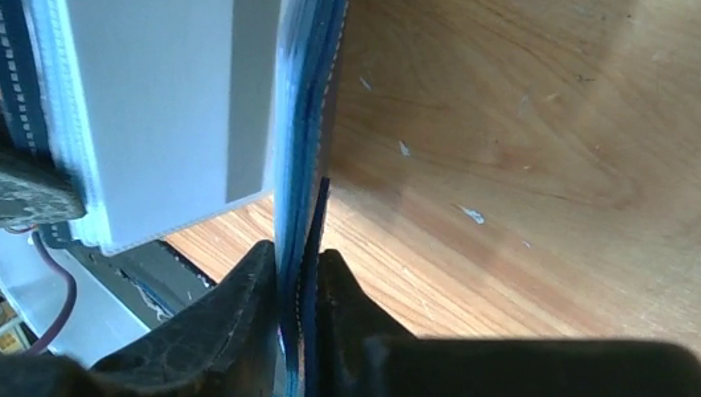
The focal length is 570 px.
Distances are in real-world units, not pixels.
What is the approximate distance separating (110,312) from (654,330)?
436 mm

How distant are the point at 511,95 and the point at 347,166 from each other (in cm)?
6.4

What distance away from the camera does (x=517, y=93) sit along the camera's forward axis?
0.130 metres

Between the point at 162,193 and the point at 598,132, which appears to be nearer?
the point at 598,132

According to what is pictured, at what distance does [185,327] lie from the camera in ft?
0.297

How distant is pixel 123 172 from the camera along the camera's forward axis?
0.132m

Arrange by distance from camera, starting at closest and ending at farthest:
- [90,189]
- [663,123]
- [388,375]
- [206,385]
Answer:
[388,375] < [206,385] < [663,123] < [90,189]

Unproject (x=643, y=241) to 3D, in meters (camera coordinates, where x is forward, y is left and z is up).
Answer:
(0.130, -0.065, -0.010)

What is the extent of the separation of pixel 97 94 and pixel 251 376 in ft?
0.213

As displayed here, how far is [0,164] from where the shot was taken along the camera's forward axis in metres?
0.125

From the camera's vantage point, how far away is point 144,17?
0.107 m

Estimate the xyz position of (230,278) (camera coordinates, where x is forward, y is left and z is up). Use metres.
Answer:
(0.119, 0.025, -0.017)

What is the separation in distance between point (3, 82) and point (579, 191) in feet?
0.422

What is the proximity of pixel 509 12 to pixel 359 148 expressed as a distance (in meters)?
0.065

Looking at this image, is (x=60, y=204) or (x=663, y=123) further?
(x=60, y=204)

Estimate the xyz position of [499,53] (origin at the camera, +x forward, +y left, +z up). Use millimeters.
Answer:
(127, -33, 32)

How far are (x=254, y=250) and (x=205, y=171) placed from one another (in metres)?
0.024

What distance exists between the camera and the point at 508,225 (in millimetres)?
152

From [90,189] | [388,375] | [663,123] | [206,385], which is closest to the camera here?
[388,375]

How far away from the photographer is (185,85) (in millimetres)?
123

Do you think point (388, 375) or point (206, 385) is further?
point (206, 385)

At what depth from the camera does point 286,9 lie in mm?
127

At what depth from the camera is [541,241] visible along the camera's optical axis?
0.485 feet
